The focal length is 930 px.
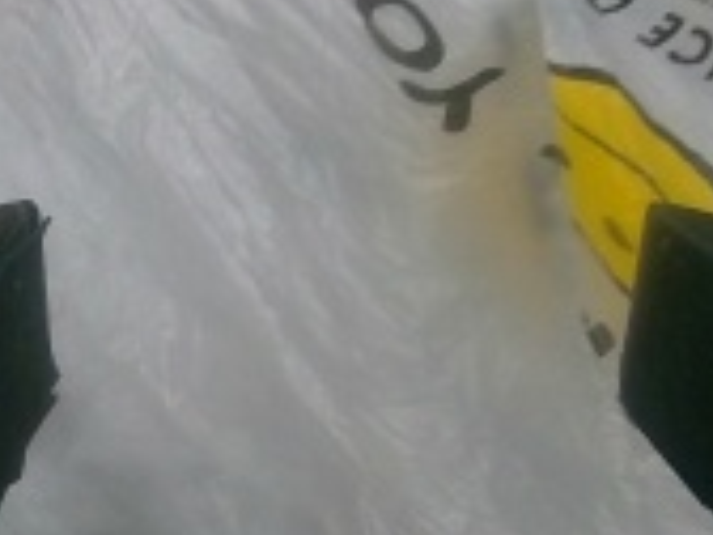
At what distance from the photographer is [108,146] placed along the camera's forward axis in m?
0.230

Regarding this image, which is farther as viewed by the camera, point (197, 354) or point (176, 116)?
point (176, 116)

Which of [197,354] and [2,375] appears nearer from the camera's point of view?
[2,375]

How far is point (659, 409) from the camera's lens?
0.099m

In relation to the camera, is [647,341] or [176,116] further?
[176,116]

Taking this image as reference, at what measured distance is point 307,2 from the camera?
0.270m

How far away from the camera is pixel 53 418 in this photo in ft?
0.588

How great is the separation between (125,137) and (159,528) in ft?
0.345

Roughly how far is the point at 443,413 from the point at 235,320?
0.169 ft

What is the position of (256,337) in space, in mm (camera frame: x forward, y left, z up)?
(209, 23, -16)

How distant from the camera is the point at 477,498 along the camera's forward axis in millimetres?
202

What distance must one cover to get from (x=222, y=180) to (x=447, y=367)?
74 mm

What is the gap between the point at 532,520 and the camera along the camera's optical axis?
0.203 meters

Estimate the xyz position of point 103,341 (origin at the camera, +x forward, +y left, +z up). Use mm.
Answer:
(194, 54, -16)

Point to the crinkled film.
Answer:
[324,154]

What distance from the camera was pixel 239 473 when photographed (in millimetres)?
186

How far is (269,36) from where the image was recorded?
278 millimetres
